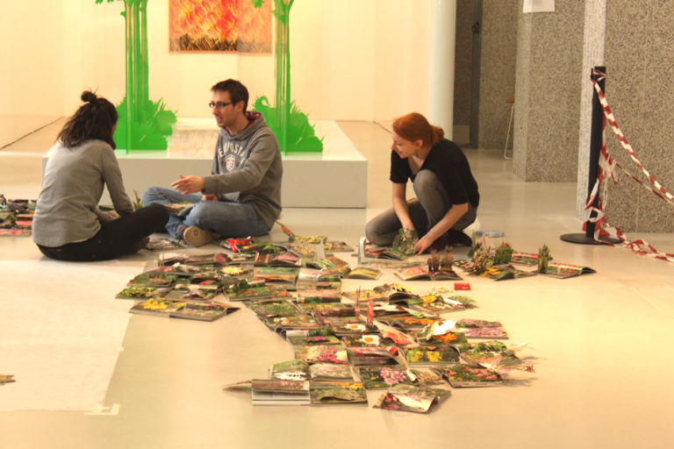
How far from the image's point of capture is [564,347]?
3.70 metres

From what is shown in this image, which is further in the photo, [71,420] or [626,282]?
[626,282]

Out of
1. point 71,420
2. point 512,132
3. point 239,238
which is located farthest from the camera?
point 512,132

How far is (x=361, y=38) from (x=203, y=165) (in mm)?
9575

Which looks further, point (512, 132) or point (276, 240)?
point (512, 132)

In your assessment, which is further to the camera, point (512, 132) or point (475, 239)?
point (512, 132)

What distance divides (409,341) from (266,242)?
2.10 meters

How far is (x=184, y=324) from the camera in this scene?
154 inches

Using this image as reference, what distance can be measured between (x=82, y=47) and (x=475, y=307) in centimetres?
1294

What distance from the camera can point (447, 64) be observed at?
10055 mm

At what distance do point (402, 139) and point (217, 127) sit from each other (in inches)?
165

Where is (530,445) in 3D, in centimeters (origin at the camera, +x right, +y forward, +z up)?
(63, 274, -71)

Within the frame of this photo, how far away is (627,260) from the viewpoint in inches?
212

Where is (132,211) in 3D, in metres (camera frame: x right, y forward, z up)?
(-1.25, 5.18, 0.08)

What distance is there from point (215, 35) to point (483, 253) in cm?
529

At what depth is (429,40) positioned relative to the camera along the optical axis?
42.1 feet

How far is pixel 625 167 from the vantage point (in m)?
6.24

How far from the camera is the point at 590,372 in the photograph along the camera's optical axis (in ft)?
11.2

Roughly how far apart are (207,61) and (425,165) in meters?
4.57

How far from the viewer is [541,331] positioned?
3.91 metres

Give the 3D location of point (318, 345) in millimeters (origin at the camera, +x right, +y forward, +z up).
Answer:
(-79, 3564, -511)

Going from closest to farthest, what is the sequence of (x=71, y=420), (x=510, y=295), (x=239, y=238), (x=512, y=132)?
(x=71, y=420) → (x=510, y=295) → (x=239, y=238) → (x=512, y=132)

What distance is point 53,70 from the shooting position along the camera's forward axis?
1399 centimetres
